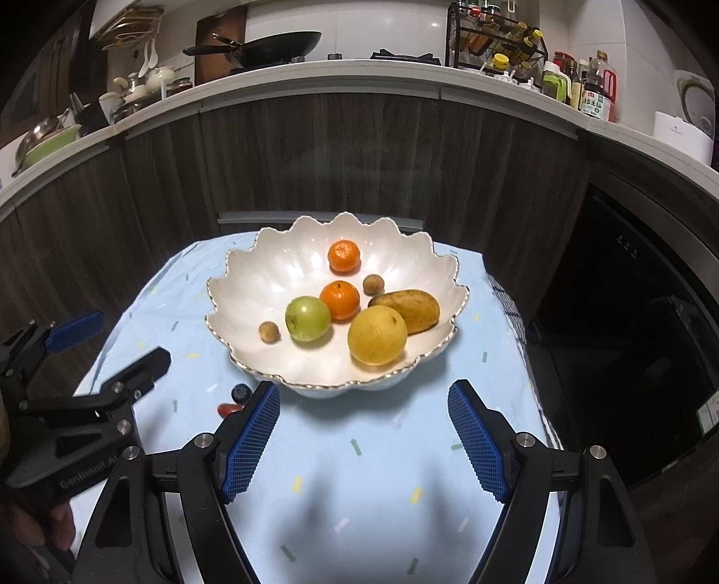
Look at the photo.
Which is farther away in this picture, the scalloped bowl @ (x=252, y=288) or pixel (x=286, y=510)?

The scalloped bowl @ (x=252, y=288)

Pixel (x=163, y=296) is how far from the camera?

0.346 m

Distance of pixel (x=240, y=138) from the lens?

0.542 m

